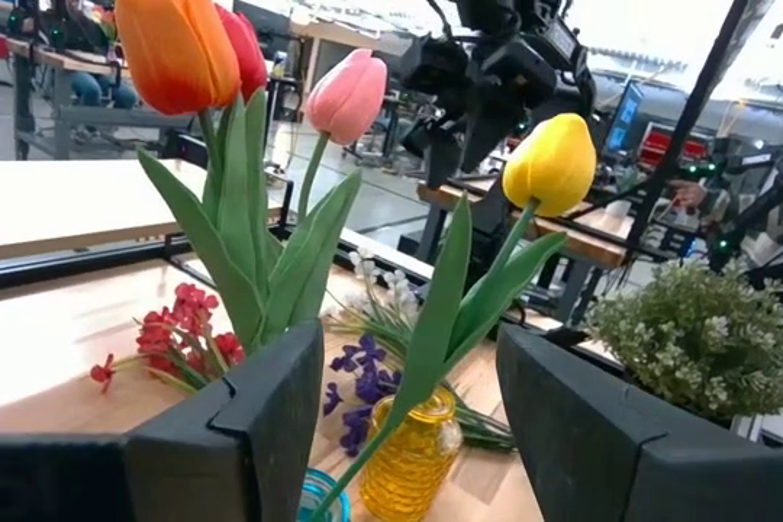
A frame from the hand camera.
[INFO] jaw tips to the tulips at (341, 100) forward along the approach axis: 13 centimetres
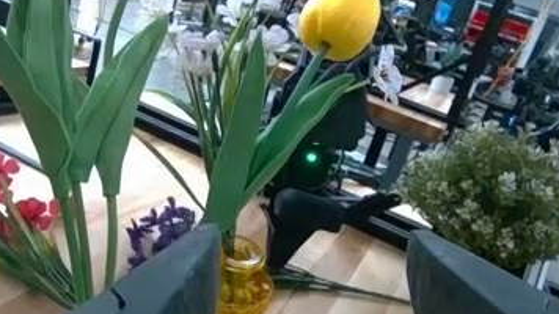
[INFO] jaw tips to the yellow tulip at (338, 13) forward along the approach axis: 13 centimetres
